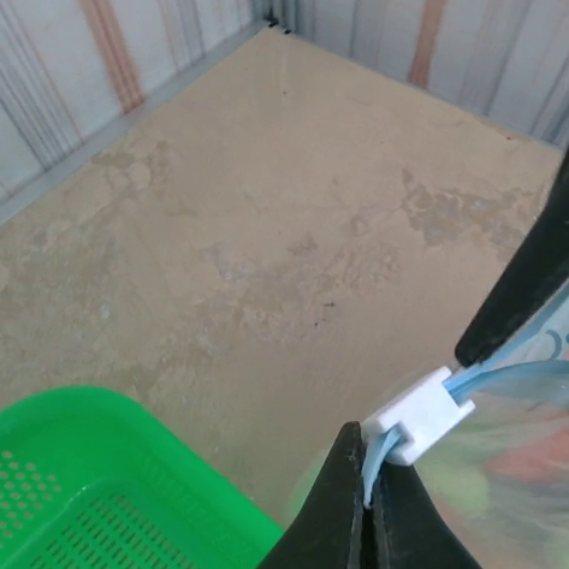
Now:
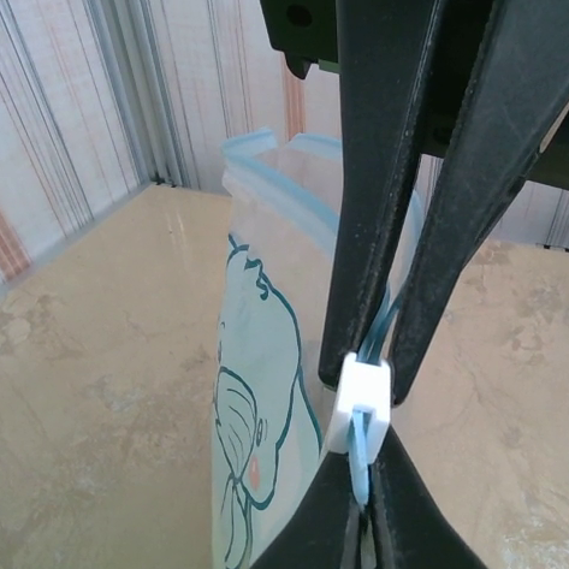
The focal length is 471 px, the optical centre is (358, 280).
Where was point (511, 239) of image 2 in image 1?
out of view
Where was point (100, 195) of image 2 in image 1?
[214, 30]
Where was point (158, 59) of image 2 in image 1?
out of view
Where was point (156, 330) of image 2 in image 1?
[267, 204]
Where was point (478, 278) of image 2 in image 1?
out of view
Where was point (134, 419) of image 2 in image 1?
[244, 292]
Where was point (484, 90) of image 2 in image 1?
moved
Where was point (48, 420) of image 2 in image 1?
[170, 275]
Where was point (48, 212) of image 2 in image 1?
[165, 44]
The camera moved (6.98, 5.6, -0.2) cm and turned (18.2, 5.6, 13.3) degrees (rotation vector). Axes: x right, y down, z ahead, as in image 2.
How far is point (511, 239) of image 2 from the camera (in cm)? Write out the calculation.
In image 1: out of view, so can't triangulate
Estimated depth ≈ 72.7 cm
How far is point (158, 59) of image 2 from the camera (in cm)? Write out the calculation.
In image 1: out of view, so can't triangulate
Estimated depth ≈ 70.8 cm
